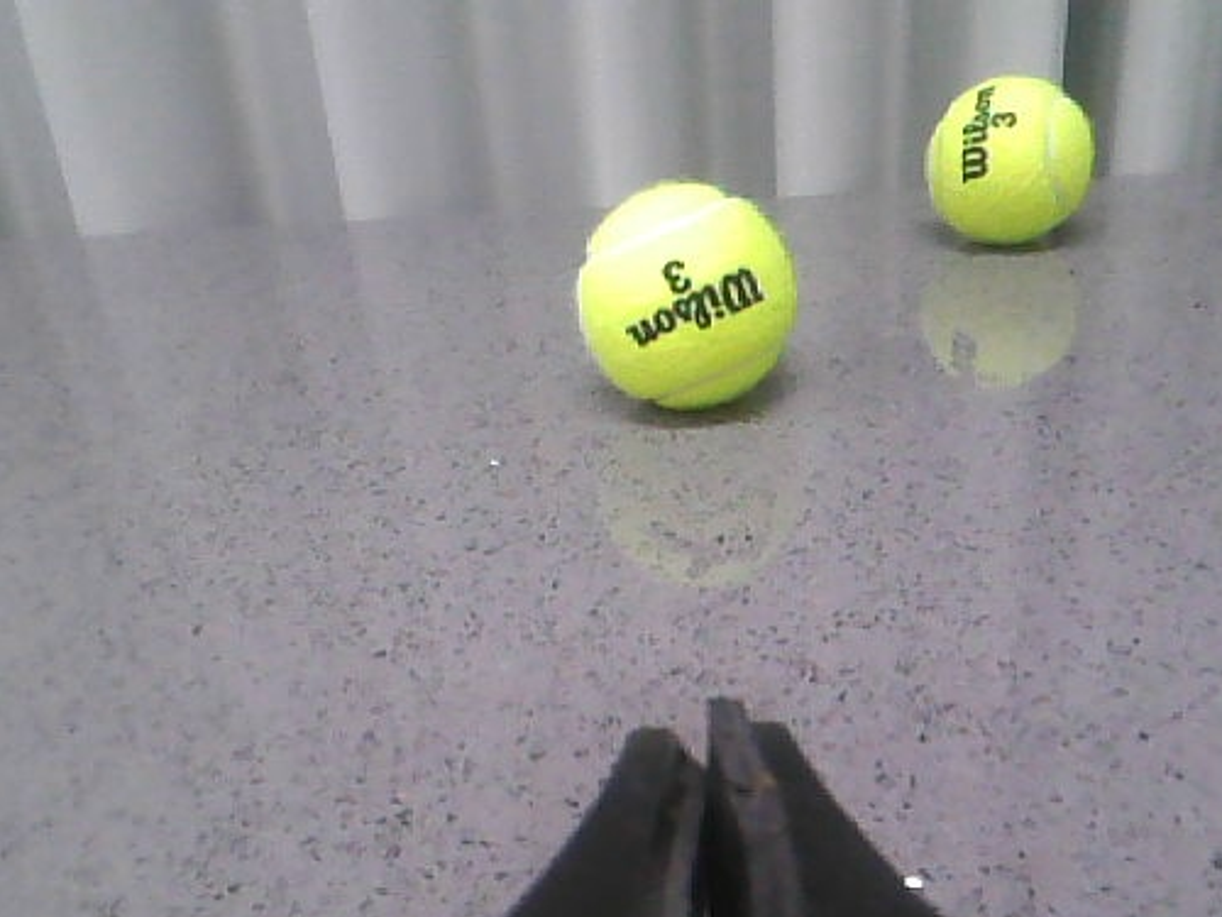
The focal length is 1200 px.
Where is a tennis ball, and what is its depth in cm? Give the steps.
Pixel: (685, 275)
Edges: (686, 182), (686, 409)
Apparent size = 409 - 182 = 227 px
Real size ≈ 6.8 cm
Distance = focal length · real size / apparent size = 1200 · 6.8 / 227 = 35.9 cm
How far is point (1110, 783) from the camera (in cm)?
21.4
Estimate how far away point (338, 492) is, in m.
0.345
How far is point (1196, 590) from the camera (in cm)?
26.9
